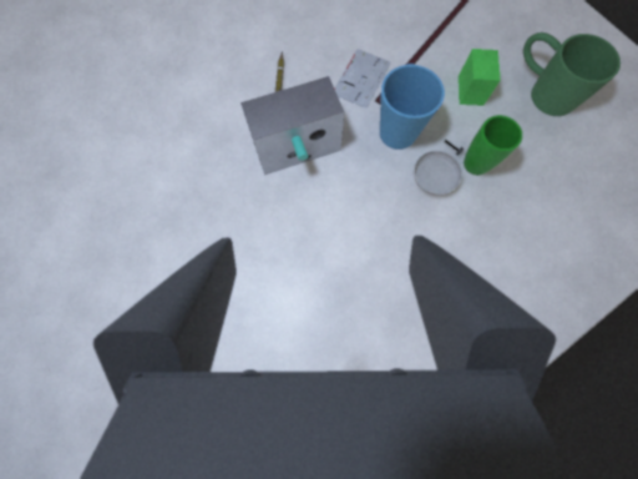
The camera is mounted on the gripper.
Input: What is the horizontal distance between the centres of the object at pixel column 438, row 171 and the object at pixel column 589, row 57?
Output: Around 21.3 cm
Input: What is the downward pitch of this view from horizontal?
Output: Around 74°
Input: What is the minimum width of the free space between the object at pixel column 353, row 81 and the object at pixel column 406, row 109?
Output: Around 3.1 cm
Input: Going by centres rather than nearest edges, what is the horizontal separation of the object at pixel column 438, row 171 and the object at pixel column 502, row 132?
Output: Around 5.9 cm
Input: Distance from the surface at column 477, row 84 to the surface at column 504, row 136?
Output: Around 8.1 cm
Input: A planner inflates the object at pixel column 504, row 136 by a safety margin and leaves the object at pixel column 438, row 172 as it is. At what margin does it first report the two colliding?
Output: Around 0.9 cm
